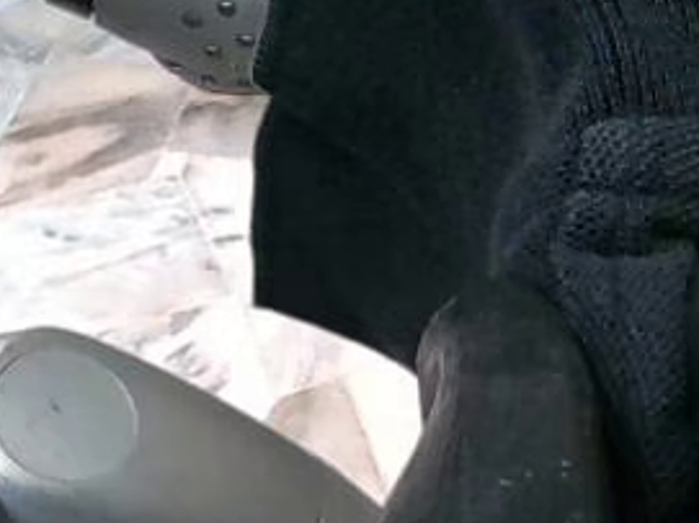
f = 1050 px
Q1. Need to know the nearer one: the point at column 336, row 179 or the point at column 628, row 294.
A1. the point at column 628, row 294

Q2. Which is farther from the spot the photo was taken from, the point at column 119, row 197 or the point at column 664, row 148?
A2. the point at column 119, row 197

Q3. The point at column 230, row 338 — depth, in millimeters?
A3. 1169 mm

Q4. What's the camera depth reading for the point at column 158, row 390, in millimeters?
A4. 367 mm

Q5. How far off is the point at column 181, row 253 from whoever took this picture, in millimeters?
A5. 1309 mm

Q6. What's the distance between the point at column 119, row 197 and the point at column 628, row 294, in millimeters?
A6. 1400 mm

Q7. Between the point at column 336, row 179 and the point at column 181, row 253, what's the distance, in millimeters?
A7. 1160 mm

